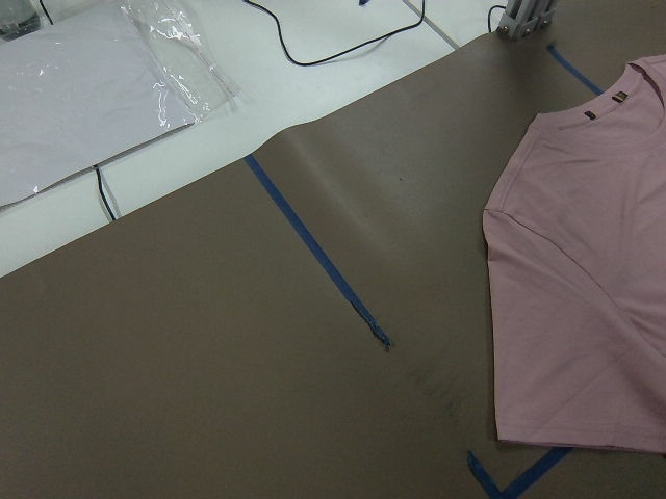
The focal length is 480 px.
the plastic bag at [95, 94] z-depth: 690 millimeters
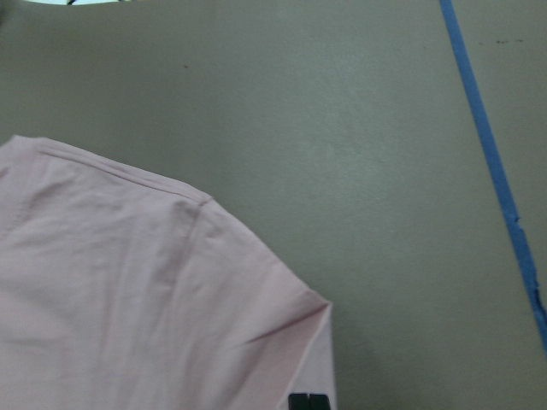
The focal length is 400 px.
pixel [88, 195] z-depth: 274 millimeters
